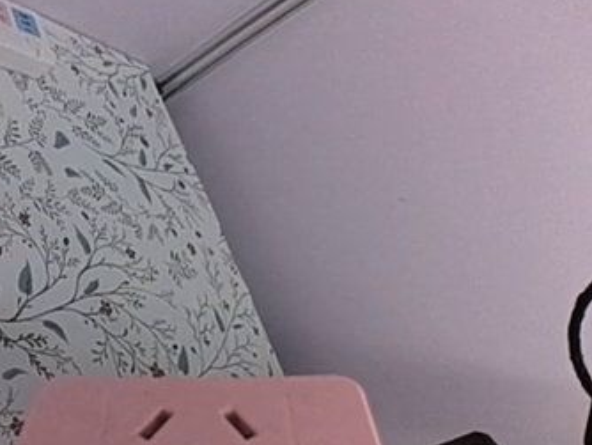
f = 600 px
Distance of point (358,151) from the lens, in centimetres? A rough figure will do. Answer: roughly 82 centimeters
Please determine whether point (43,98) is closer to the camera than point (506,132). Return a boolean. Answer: true
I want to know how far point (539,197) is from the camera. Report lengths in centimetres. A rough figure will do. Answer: roughly 73 centimeters
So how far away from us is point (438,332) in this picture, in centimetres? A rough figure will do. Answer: roughly 77 centimeters
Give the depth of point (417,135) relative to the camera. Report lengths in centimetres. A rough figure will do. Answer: roughly 80 centimeters
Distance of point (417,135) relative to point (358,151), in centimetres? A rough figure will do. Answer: roughly 8 centimeters
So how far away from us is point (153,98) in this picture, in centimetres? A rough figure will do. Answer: roughly 83 centimeters
